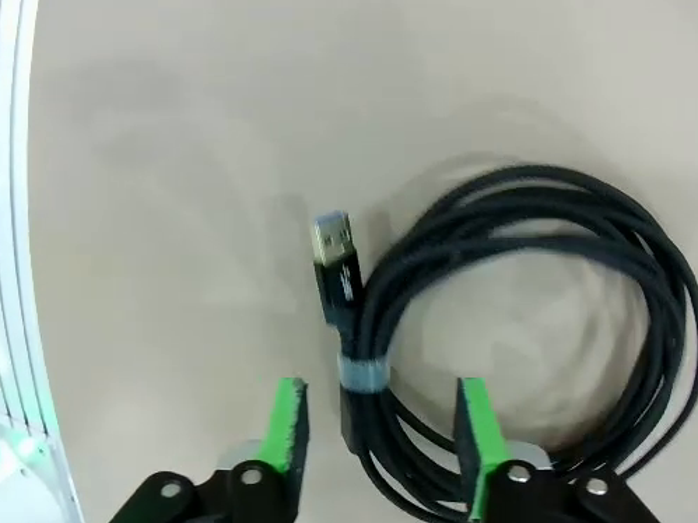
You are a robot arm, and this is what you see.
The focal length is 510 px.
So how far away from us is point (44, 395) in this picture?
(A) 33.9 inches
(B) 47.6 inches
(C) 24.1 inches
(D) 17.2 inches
D

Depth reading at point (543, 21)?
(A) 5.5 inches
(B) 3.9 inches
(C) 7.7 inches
A

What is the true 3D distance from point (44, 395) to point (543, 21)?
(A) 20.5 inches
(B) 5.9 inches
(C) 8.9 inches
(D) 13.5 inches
A

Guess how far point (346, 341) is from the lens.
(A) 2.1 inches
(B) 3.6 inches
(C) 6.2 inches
C

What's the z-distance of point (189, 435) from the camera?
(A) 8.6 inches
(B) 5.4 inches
A

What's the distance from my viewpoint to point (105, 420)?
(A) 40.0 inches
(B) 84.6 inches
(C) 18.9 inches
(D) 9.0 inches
D

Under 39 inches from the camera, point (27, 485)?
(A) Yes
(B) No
A

